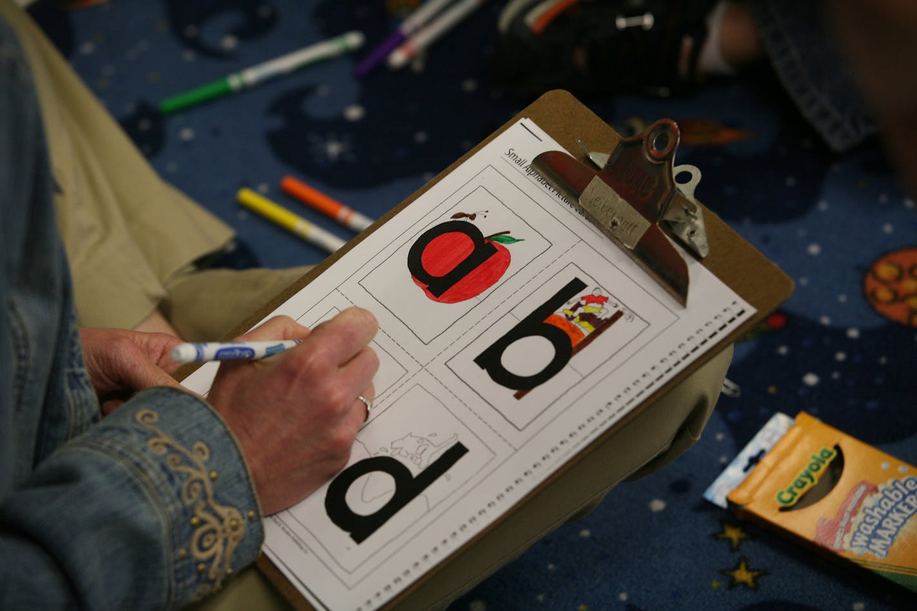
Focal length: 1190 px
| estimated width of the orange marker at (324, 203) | 0.5 inches |
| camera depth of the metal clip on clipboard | 21.3 inches |
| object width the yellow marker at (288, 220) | 0.5 inches |
